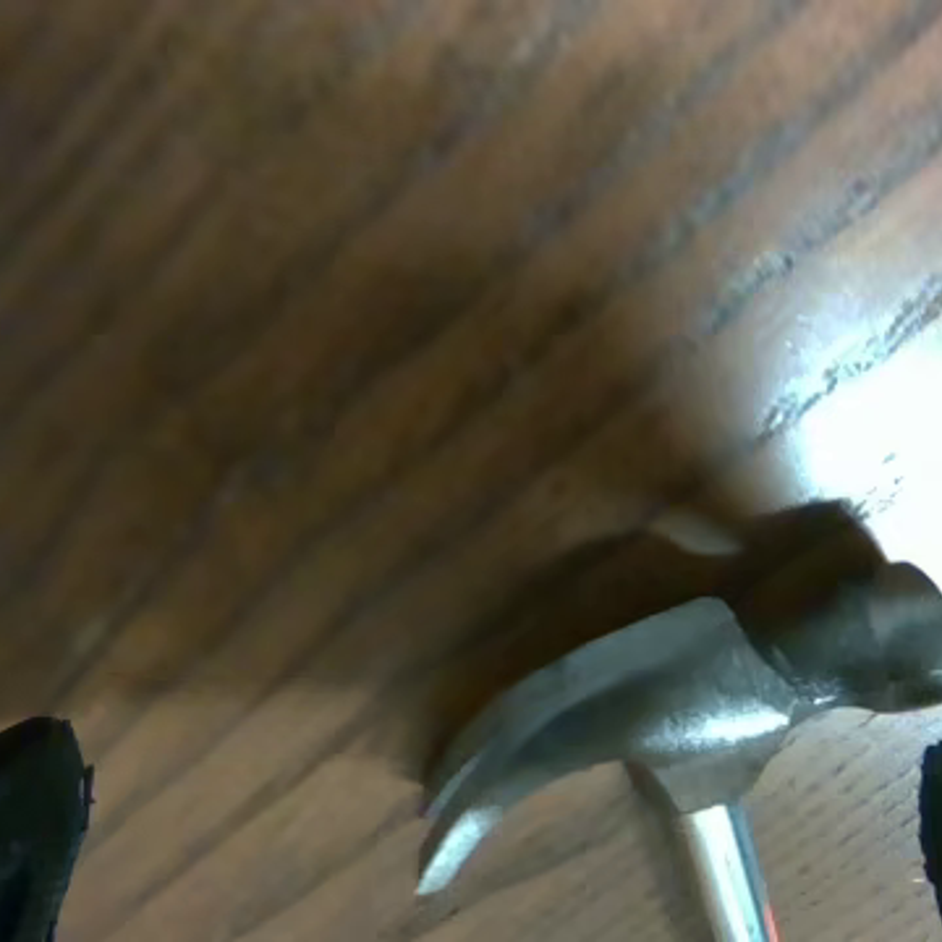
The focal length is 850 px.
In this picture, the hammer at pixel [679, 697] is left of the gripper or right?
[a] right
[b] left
[a] right
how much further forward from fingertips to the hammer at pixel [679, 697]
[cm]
0.5 cm.
